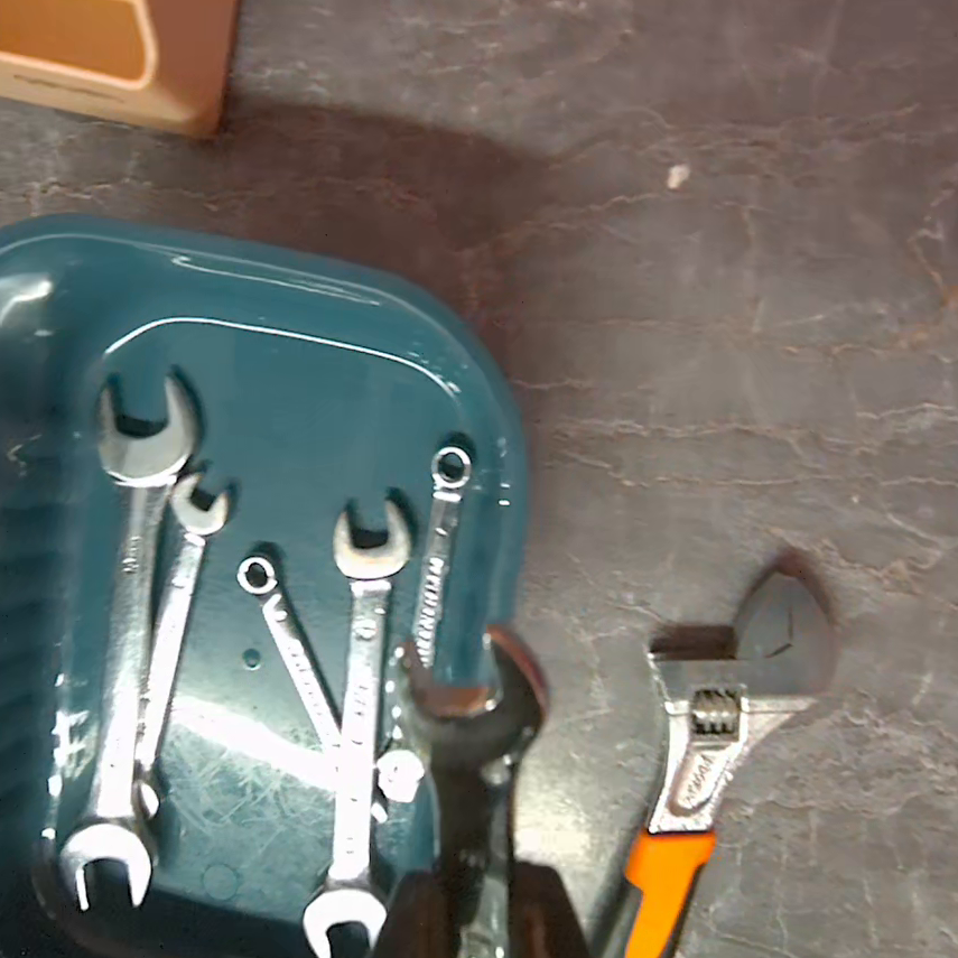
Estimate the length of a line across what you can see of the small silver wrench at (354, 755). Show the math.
True size ≈ 12.2 cm
Edge pixels: (344, 922), (368, 549)
Size in pixels = sqrt((368 - 344)^2 + (922 - 549)^2) = 374 px
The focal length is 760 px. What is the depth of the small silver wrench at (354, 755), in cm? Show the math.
Depth = focal length * true size / size in pixels = 760 * 12.2 / 374 = 24.8 cm
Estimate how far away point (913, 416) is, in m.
0.24
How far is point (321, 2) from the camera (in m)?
0.24
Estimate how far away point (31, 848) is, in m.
0.27
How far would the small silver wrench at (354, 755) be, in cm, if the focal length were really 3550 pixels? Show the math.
Depth = focal length * true size / size in pixels = 3550 * 12.2 / 374 = 115.8 cm
